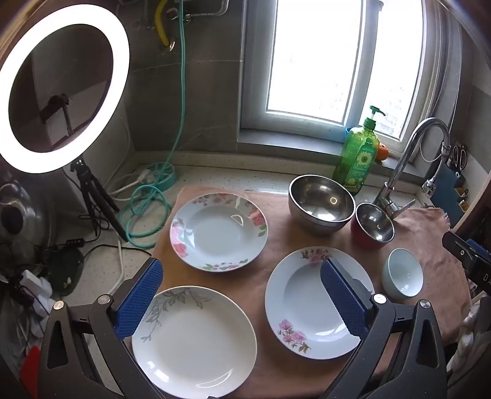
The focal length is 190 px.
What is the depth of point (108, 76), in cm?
20.8
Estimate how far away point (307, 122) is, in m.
0.576
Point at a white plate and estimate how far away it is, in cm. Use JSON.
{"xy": [302, 315], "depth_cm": 24.9}
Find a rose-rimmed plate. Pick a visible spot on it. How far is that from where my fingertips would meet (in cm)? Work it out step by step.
Where the fingertips would meet: at (241, 253), depth ≈ 13.1 cm
Rose-rimmed plate: at (218, 232), depth ≈ 36.6 cm
Forward = object depth − fingertip depth = 36.6 − 13.1 = 23.5 cm
Right of the fingertips ≈ -4.5 cm
Down from the fingertips ≈ 2.0 cm
Straight-line distance = √(forward² + right² + down²) = √(23.5² + (-4.5)² + 2.0²) = 24.0 cm
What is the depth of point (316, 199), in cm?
39.6
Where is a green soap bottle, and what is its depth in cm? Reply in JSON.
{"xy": [360, 149], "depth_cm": 40.4}
